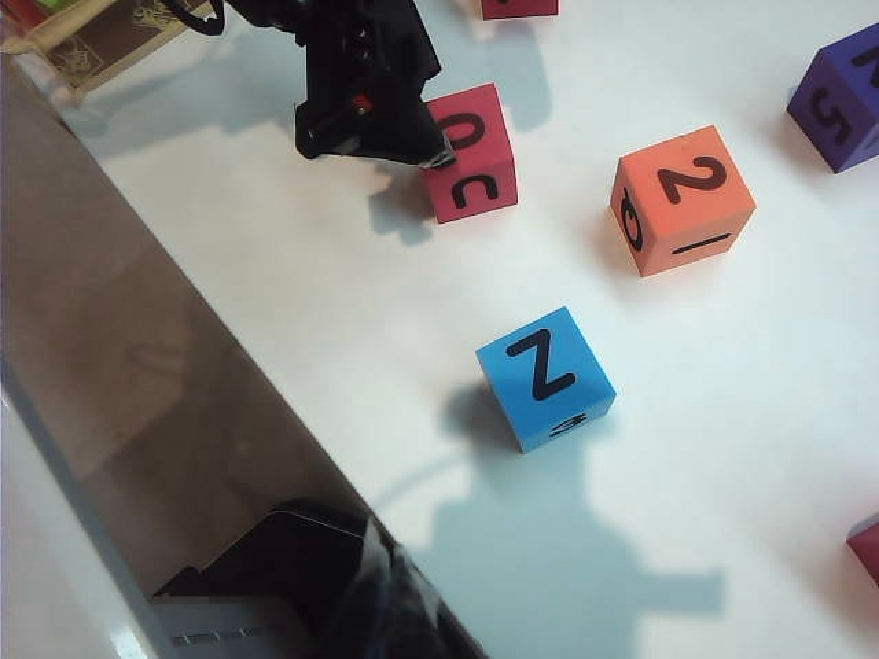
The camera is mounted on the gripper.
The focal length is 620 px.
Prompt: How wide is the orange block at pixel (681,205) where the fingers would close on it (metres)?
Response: 0.065m

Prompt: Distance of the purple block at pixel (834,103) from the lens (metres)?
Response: 0.333m

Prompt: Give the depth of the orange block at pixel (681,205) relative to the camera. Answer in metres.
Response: 0.311m

